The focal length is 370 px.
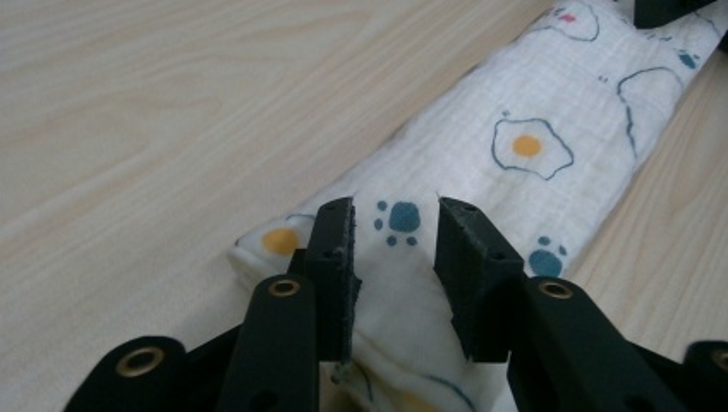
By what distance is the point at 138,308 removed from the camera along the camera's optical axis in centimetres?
10.6

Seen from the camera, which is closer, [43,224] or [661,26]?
[43,224]

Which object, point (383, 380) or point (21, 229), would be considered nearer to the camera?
point (383, 380)

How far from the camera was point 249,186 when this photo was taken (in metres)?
0.13

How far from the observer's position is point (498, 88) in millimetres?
152

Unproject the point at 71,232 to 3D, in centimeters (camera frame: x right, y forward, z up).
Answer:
(-9.0, 11.3, -0.8)

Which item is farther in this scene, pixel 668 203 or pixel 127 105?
pixel 668 203

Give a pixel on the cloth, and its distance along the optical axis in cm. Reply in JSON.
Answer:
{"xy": [515, 162], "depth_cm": 13.4}

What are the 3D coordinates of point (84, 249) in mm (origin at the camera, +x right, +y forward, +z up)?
(-84, 112, -13)

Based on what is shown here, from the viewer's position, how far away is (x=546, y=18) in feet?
0.61

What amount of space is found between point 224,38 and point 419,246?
135mm

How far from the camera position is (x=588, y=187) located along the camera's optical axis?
5.29 inches

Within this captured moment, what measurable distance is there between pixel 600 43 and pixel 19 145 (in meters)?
0.24

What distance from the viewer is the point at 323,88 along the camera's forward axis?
0.530ft

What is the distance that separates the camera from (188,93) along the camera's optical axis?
0.483ft

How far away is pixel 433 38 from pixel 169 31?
0.412 ft

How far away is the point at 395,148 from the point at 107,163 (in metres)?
0.10

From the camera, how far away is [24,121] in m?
0.13
